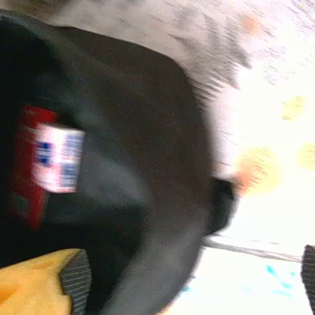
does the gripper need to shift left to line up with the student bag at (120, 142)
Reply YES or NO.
YES.

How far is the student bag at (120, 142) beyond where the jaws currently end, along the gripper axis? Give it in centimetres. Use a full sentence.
Ignoring sideways offset, the student bag at (120, 142) is ahead of the fingertips along the approach axis by 8.3 cm.

